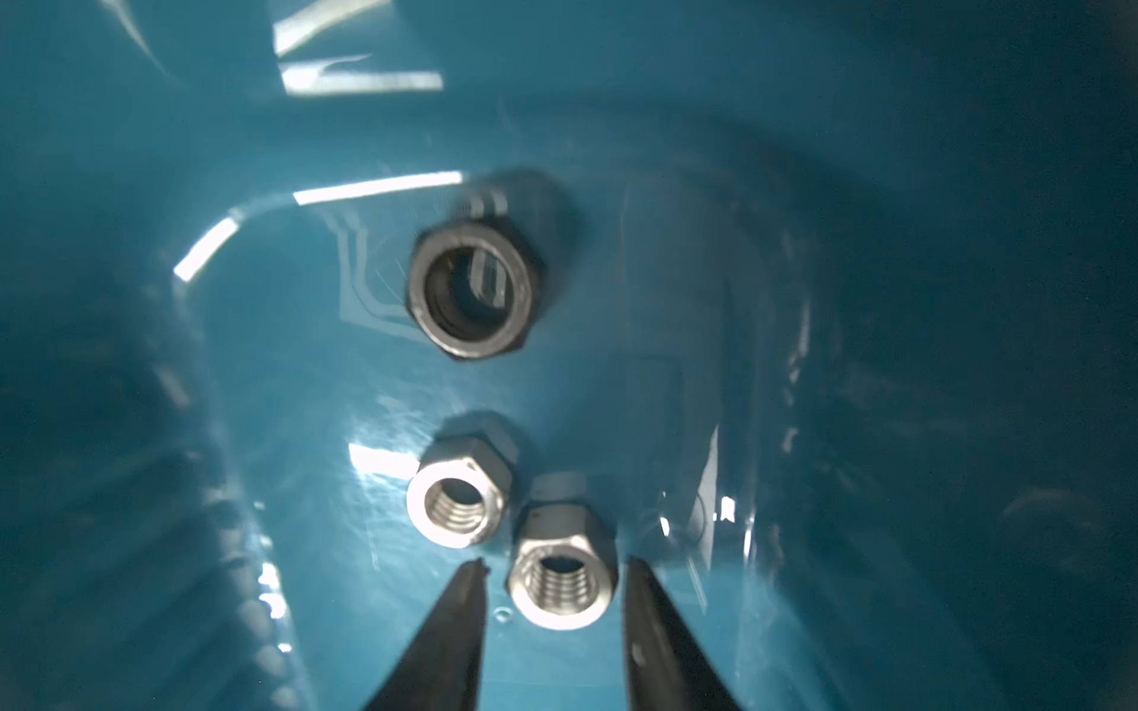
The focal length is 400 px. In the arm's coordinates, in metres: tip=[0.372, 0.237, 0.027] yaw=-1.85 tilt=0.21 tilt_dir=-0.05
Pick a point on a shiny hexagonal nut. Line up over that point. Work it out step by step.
Shiny hexagonal nut: pixel (557, 535)
Going straight down, the gripper lands at: (562, 582)
Error right in the picture ≈ -0.002 m
Error up in the picture ≈ 0.014 m
Picture right, in the arm's axes = (cos(yaw), sin(yaw)) = (cos(-1.85), sin(-1.85)) = (-0.276, -0.961)
Picture up, in the arm's axes = (-sin(yaw), cos(yaw)) = (0.961, -0.276)
Move = error right * picture right + error up * picture up = -0.002 * (-0.276, -0.961) + 0.014 * (0.961, -0.276) = (0.014, -0.002) m
Target = tip + move = (0.372, 0.237) + (0.014, -0.002) = (0.386, 0.235) m
Length of the move = sqrt(0.014^2 + (-0.002)^2) = 0.014 m
Lined up before moving (within 0.02 m)? 0.014 < 0.02, so yes
